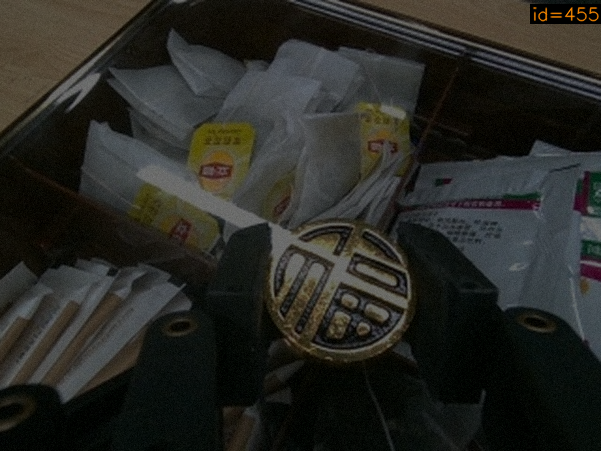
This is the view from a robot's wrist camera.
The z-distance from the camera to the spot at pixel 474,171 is 175 mm.
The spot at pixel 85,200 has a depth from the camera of 135 mm.
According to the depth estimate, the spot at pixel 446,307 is 71 mm from the camera.
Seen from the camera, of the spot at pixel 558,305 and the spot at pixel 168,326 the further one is the spot at pixel 558,305.
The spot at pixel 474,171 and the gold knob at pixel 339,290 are 118 mm apart.
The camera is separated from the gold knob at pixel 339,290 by 84 mm.
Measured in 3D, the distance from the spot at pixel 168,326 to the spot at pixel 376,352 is 39 mm.
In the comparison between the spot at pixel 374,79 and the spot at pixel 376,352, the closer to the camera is the spot at pixel 376,352.
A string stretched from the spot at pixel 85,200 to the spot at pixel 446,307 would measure 118 mm.
